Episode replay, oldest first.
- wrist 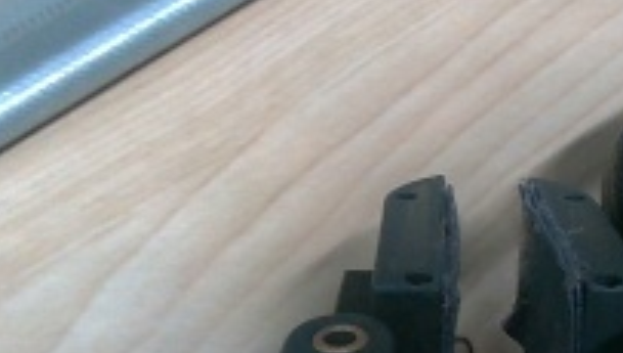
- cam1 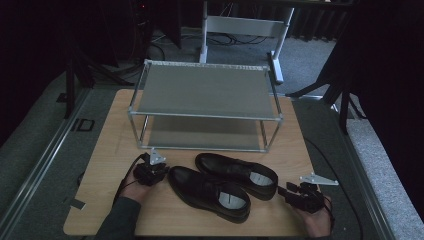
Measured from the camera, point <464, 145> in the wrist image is 13.1cm away.
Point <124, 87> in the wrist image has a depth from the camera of 15.6cm.
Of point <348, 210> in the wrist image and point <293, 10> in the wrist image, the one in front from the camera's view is point <348, 210> in the wrist image.
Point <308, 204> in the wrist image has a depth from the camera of 13.3cm.
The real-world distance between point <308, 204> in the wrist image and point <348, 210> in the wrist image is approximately 0.8cm.
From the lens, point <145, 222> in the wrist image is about 13.9cm away.
